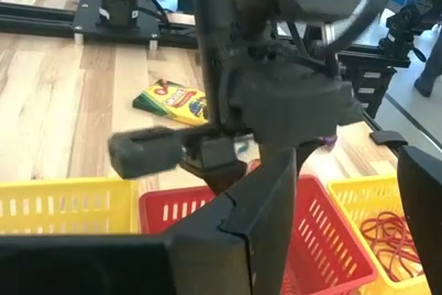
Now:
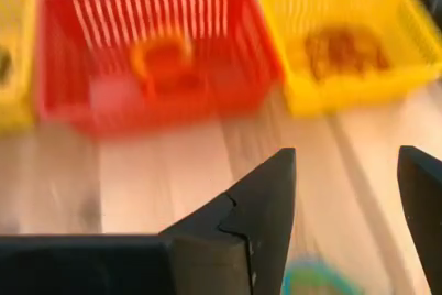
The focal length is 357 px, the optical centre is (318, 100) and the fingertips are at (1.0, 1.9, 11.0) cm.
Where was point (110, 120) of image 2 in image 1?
out of view
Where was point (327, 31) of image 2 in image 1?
[380, 217]
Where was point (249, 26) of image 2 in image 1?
[319, 219]
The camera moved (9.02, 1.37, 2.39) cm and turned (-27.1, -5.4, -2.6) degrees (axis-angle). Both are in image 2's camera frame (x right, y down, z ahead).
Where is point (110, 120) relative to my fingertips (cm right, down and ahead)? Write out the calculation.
In image 1: out of view, so can't triangulate
Depth by eye ~ 22.9 cm
Right of the camera ~ -13.5 cm
Down from the camera ~ 1.3 cm
From the fingertips = (right, down, depth) - fingertips = (-13.5, 1.3, 22.9) - (1.0, 1.9, 11.0) = (-14.5, -0.6, 11.9) cm
Between the fingers? no
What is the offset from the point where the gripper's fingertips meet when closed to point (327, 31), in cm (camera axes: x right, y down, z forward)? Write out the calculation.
In image 1: (380, 217)
Lens distortion: small
Without the rotation = (380, 217) rotated by (27.1, 5.4, 2.6) degrees = (411, 48)
Shift in x = 411 - 327 = 84 px
Pixels from centre = 411 - 318 = 93 px
Depth = (focal length * move right - pixels from centre * move ahead) / shift = (357 * 9.02 - 93 * 2.39) / 84 = (3220.14 - 222.27) / 84 = 2997.87 / 84 = 35.7 cm
Right of the camera = (x - centre x) * depth / focal length = (327 - 318) * 35.7 / 357 = 0.9 cm
Down from the camera = (y - centre y) * depth / focal length = (31 - 100) * 35.7 / 357 = -6.9 cm
From the fingertips = (right, down, depth) - fingertips = (0.9, -6.9, 35.7) - (1.0, 1.9, 11.0) = (-0.1, -8.8, 24.7) cm
Between the fingers? no
